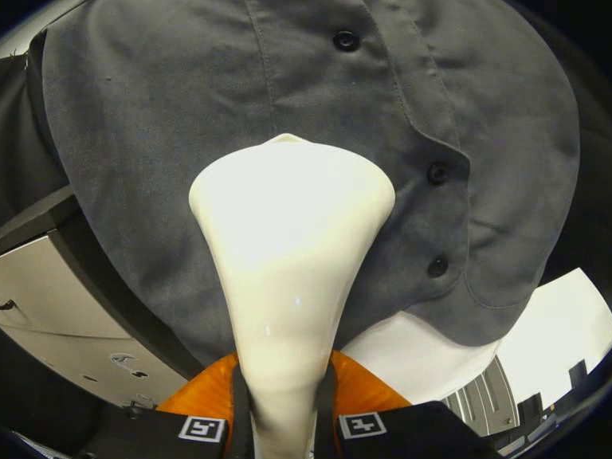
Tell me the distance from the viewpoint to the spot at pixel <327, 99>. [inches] Somewhere near 5.0 inches.
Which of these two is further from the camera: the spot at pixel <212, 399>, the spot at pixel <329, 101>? the spot at pixel <329, 101>
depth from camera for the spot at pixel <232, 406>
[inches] It's roughly 3.0 inches from the lens.
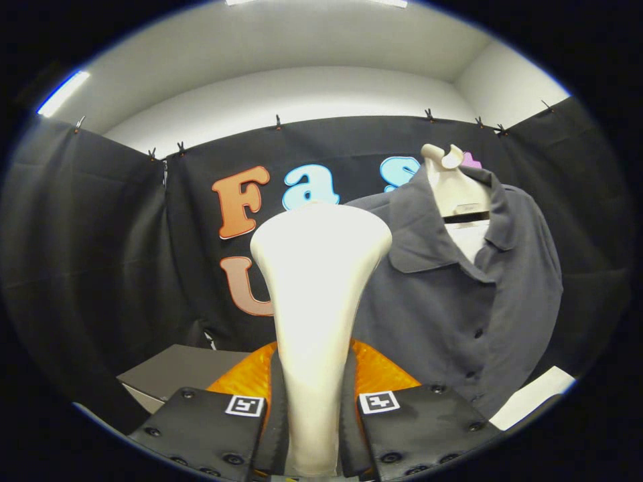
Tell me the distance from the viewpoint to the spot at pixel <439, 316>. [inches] Somewhere near 8.9 inches.
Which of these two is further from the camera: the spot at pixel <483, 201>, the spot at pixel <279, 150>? the spot at pixel <279, 150>
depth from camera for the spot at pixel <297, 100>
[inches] It's roughly 36.9 inches from the lens.
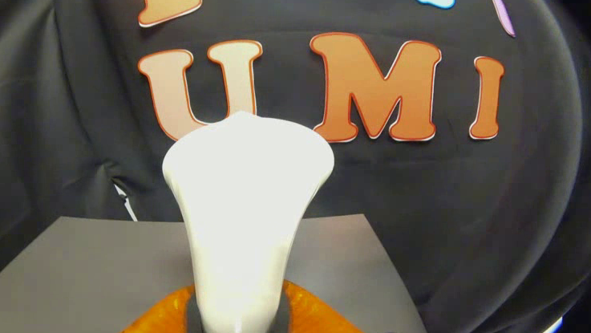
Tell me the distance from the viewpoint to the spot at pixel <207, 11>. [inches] Somewhere near 21.4 inches.
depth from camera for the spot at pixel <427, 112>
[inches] It's roughly 26.6 inches from the lens.
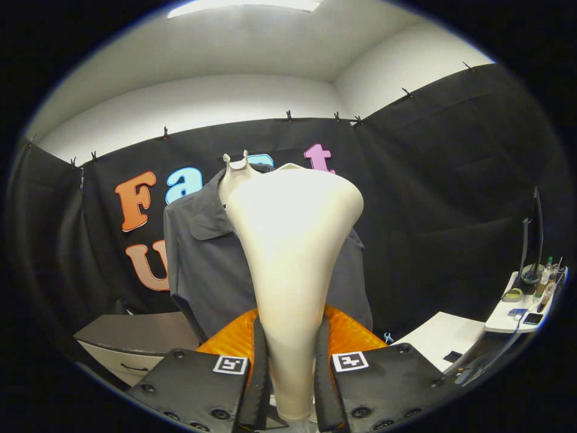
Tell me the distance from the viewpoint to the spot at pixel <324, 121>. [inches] Somewhere near 48.1 inches.
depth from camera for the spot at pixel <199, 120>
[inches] It's roughly 39.4 inches from the lens.
